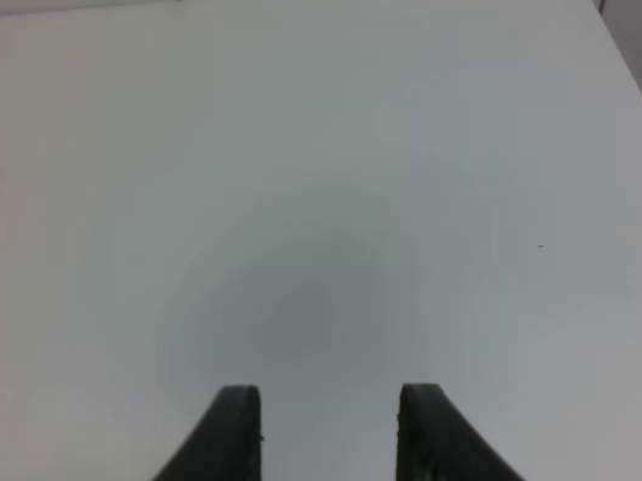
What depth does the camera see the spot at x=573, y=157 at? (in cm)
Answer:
53.9
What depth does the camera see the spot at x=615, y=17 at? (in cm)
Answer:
76.9
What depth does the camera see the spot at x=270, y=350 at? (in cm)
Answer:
43.9
